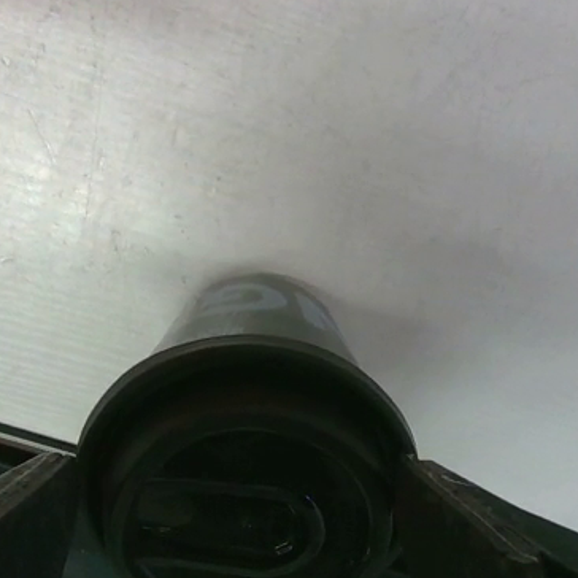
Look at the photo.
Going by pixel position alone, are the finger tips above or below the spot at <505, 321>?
below
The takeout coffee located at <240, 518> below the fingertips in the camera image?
yes
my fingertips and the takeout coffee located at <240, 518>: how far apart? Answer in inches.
0.8
